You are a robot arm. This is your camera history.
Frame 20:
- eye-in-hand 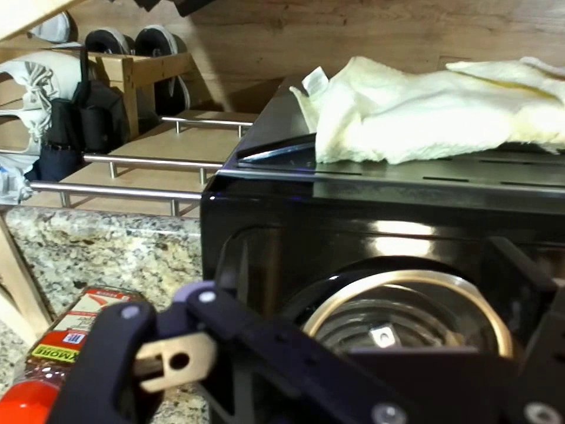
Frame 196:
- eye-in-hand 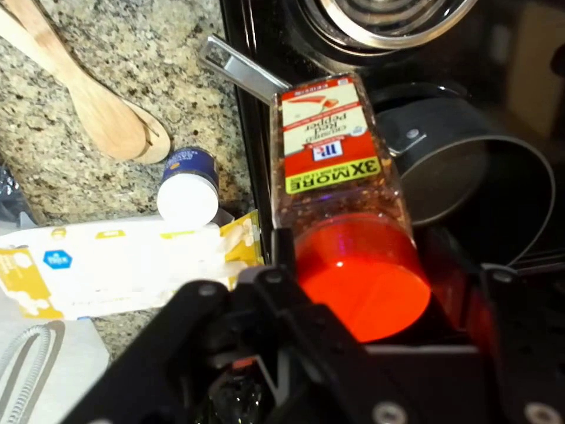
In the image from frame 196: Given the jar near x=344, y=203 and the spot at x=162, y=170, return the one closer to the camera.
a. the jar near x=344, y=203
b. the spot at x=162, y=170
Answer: a
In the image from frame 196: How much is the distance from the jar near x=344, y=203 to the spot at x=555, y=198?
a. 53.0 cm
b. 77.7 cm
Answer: a
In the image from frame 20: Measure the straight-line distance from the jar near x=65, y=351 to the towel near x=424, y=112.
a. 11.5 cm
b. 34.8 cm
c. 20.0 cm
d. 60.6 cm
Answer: b
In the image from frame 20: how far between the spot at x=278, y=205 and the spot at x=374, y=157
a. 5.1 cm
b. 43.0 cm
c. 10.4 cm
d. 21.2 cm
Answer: c
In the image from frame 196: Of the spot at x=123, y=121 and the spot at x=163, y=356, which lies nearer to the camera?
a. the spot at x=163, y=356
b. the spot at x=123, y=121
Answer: a
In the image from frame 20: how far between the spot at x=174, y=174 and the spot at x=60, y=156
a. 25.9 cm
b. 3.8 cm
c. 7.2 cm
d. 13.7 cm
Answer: a
